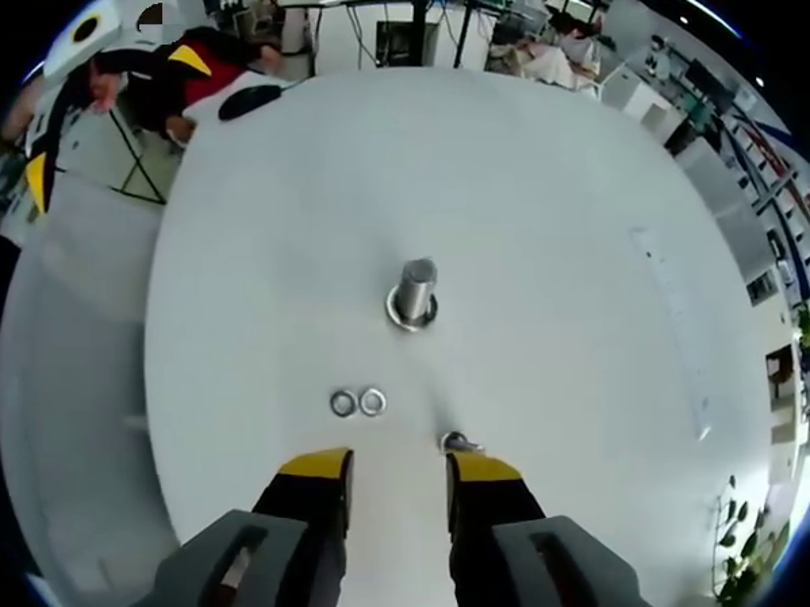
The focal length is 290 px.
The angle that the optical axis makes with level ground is 66 deg.
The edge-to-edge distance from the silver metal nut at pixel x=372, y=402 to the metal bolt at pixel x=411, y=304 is 4.4 cm.
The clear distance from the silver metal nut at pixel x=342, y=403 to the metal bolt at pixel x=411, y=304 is 5.6 cm.
